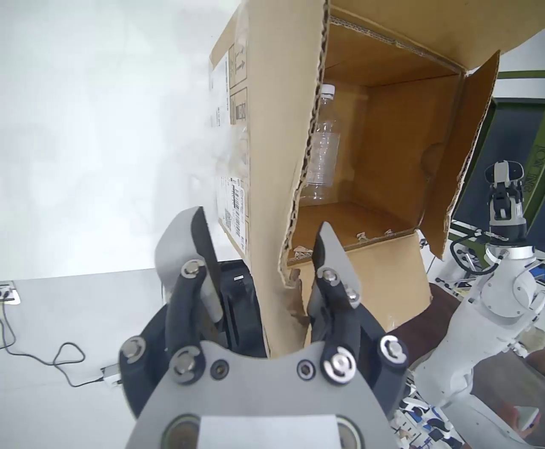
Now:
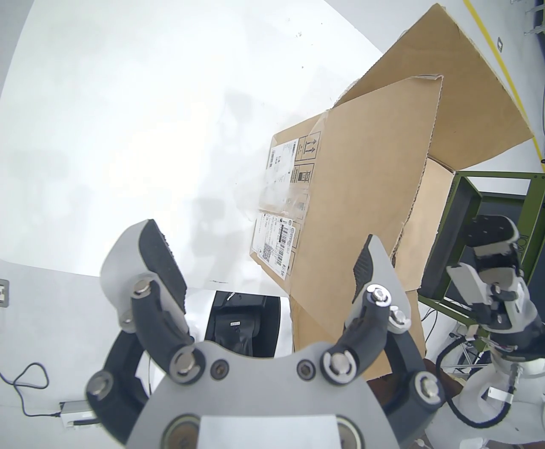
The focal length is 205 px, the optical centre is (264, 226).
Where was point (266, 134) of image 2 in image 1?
[199, 56]
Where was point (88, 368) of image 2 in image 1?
[120, 337]
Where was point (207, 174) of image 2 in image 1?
[132, 133]
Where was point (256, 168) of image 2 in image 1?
[198, 110]
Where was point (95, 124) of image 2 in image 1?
out of view
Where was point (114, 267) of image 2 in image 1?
moved
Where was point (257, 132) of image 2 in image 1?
[185, 56]
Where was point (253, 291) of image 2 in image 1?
[234, 256]
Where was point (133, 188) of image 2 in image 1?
[44, 173]
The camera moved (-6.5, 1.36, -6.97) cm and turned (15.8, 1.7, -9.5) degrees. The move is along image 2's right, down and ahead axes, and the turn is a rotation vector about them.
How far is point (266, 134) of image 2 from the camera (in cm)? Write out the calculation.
Same point in image 1: (199, 56)
Lens distortion: too large to triangulate
Depth by eye ≈ 37.4 cm
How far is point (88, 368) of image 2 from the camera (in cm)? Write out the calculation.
Same point in image 1: (120, 337)
Lens distortion: too large to triangulate
Depth by eye ≈ 83.9 cm
